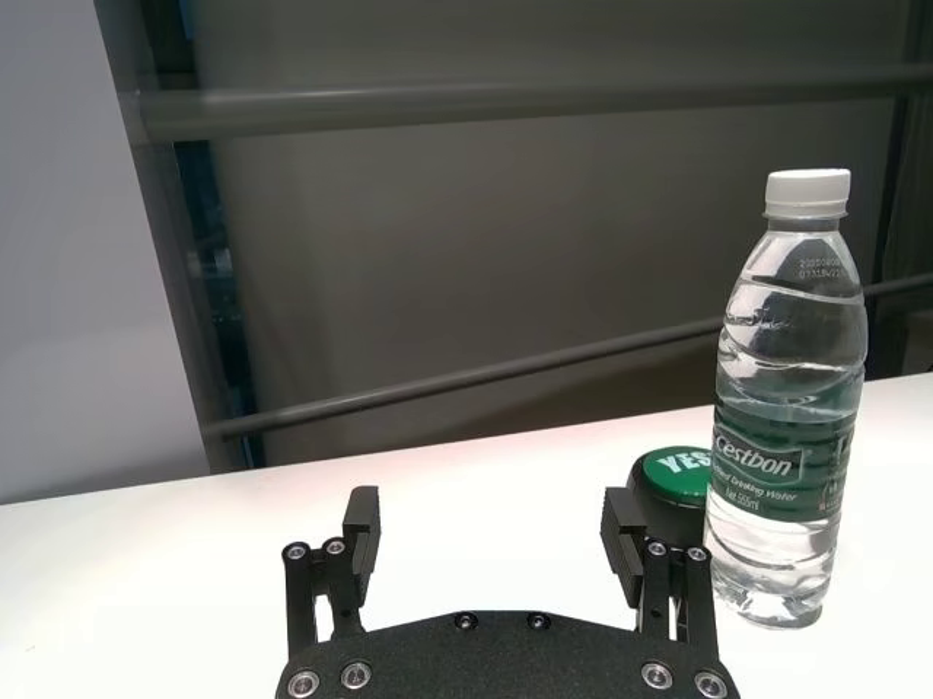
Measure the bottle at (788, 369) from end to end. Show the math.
Physical size ≈ 22.4 cm
Endpoints: (756, 622), (815, 170)
Apparent size = √((815 - 756)² + (622 - 170)²) = 456 px
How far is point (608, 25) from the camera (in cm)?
79.0
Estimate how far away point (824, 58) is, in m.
0.930
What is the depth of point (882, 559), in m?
0.340
